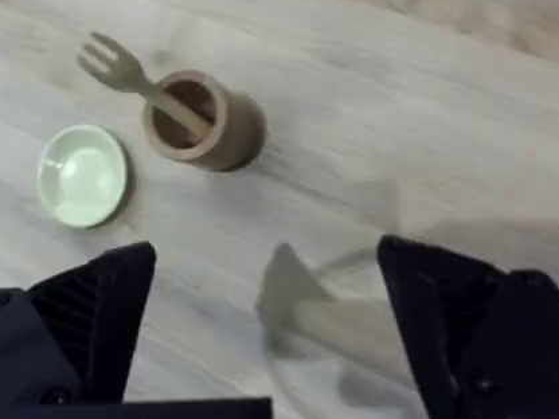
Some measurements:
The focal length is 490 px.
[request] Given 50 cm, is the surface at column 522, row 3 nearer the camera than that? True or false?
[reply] true
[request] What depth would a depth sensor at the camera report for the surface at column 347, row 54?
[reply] roughly 33.9 cm
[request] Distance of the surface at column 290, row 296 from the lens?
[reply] roughly 34.4 cm
